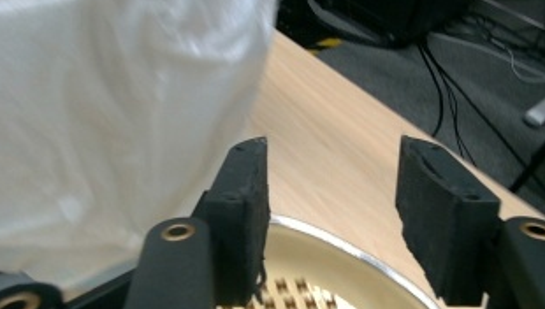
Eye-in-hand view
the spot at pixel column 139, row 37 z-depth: 16 centimeters.
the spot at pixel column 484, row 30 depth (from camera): 192 centimeters.
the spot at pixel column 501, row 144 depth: 138 centimeters.
